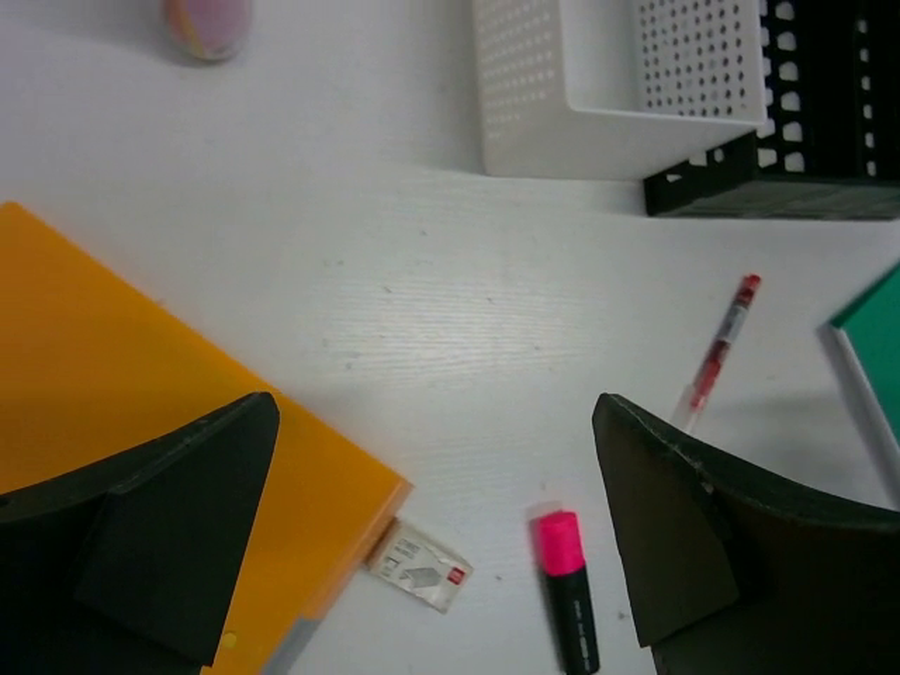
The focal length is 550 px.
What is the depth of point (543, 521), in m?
0.343
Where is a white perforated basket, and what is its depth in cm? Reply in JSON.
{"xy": [613, 90], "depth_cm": 36.6}
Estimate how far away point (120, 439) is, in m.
0.261
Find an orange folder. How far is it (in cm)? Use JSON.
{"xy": [104, 373], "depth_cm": 26.0}
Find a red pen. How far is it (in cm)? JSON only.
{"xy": [689, 411], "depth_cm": 38.2}
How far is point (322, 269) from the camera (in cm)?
30.5
